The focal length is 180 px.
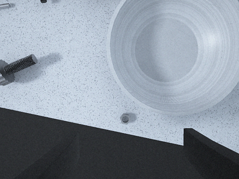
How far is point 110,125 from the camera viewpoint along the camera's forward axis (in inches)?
7.50

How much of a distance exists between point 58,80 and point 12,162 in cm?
115.4

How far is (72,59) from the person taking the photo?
0.184 metres

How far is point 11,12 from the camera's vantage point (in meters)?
0.178

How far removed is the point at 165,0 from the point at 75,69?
0.108 metres

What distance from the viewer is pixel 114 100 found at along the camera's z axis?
0.189 m

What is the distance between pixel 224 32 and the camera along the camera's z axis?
16.9 centimetres

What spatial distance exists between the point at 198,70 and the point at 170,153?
3.404 ft

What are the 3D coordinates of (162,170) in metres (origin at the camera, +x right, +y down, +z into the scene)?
(0.256, 0.484, 1.120)

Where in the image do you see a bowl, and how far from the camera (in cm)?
(178, 49), 18.4 cm

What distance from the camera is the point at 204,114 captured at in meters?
0.194

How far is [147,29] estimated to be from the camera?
7.13 inches

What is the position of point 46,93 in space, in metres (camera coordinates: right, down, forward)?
(-0.075, 0.004, 0.185)

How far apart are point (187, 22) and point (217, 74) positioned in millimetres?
57

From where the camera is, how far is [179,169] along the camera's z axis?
44.25 inches

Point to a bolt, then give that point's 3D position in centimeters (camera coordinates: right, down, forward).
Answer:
[6,71], at (-10.5, -1.7, 16.6)

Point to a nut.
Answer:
[126,122]
